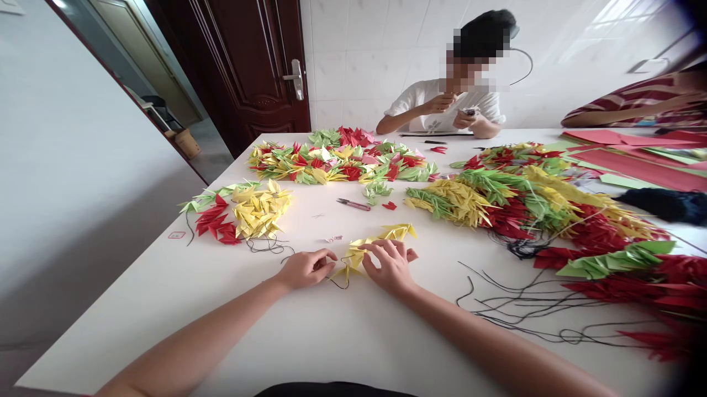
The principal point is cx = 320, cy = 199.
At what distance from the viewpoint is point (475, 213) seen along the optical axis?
398 millimetres

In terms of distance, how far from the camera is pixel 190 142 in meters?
2.648

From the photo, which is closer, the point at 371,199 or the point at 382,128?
the point at 371,199

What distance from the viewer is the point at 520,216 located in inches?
15.62

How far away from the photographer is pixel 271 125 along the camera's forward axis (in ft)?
5.829

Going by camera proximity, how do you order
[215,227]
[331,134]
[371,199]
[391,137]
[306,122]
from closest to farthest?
[215,227] → [371,199] → [331,134] → [391,137] → [306,122]

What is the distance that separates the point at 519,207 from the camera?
1.285ft

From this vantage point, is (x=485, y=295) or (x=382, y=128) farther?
(x=382, y=128)

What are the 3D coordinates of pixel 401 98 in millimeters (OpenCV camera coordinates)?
(400, -662, 864)

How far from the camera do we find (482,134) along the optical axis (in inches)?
31.67

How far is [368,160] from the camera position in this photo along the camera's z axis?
64.7 centimetres

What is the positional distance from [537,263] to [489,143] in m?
0.791

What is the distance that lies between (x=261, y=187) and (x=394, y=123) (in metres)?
0.795

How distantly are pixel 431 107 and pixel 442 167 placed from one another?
0.303 meters

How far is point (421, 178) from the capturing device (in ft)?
1.949

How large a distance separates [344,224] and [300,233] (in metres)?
0.118

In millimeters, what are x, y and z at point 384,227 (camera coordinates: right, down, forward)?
(158, 94, 434)

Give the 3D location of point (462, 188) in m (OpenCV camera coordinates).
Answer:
(0.342, -0.034, 0.421)

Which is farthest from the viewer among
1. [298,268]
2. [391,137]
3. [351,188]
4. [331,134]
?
[391,137]

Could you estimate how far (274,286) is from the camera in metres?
0.306

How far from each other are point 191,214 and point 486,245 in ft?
2.557

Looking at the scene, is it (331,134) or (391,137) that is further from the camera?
(391,137)

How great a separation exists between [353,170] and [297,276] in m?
0.471
